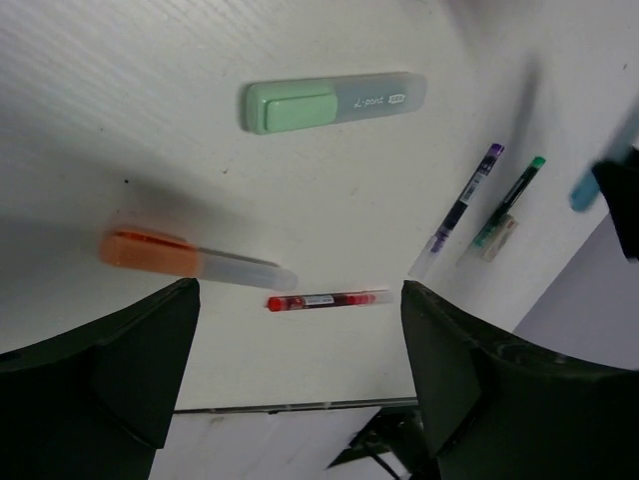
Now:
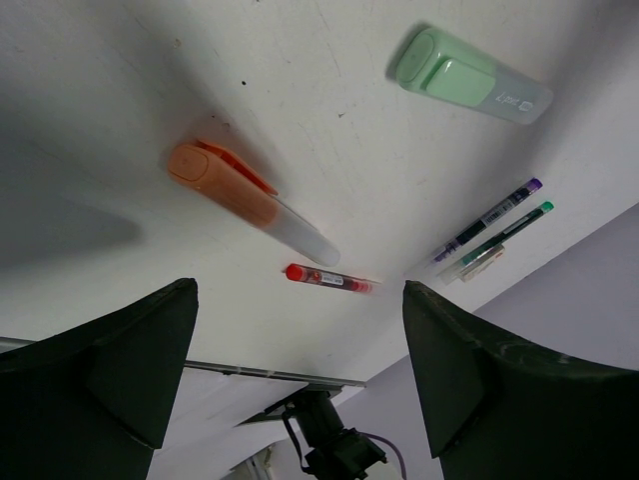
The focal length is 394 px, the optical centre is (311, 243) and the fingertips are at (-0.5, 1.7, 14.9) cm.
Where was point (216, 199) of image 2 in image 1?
[138, 267]
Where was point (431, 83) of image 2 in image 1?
[269, 123]
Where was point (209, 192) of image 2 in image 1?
[128, 264]
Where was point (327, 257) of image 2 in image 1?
[281, 283]
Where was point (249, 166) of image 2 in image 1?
[161, 235]
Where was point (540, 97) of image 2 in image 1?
[408, 85]
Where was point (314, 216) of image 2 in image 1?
[261, 253]
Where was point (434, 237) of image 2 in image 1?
[416, 231]
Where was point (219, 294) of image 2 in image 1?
[215, 342]
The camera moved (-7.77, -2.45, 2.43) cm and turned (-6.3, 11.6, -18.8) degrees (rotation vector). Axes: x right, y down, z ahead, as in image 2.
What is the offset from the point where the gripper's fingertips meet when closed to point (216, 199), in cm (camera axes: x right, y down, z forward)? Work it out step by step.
Match in image 1: (138, 267)
Lens distortion: small
With the camera's turn undone = (138, 267) rotated by (6.3, -11.6, 18.8) degrees = (41, 146)
Parallax in x = 41 - 216 = -175 px
Pixels from centre = 41 - 311 = -270 px
Depth = (focal length * move right - pixels from centre * move ahead) / parallax = (394 * (-7.77) - (-270) * 2.43) / (-175) = (-3061.38 - (-656.1)) / (-175) = -2405.28 / (-175) = 13.7 cm
Right of the camera = (x - centre x) * depth / focal length = (216 - 311) * 13.7 / 394 = -3.3 cm
Down from the camera = (y - centre y) * depth / focal length = (199 - 243) * 13.7 / 394 = -1.5 cm
From the fingertips = (right, down, depth) - fingertips = (-3.3, -1.5, 13.7) - (-0.5, 1.7, 14.9) = (-2.8, -3.2, -1.2) cm
Between the fingers? no
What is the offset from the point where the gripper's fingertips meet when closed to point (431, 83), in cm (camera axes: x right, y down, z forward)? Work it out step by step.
Match in image 1: (269, 123)
Lens distortion: small
With the camera's turn undone = (269, 123) rotated by (6.3, -11.6, 18.8) degrees = (236, 48)
Parallax in x = 236 - 431 = -195 px
Pixels from centre = 236 - 311 = -75 px
Depth = (focal length * move right - pixels from centre * move ahead) / parallax = (394 * (-7.77) - (-75) * 2.43) / (-195) = (-3061.38 - (-182.25)) / (-195) = -2879.13 / (-195) = 14.8 cm
Right of the camera = (x - centre x) * depth / focal length = (431 - 311) * 14.8 / 394 = 4.5 cm
Down from the camera = (y - centre y) * depth / focal length = (83 - 243) * 14.8 / 394 = -6.0 cm
From the fingertips = (right, down, depth) - fingertips = (4.5, -6.0, 14.8) - (-0.5, 1.7, 14.9) = (5.0, -7.7, -0.1) cm
Between the fingers? no
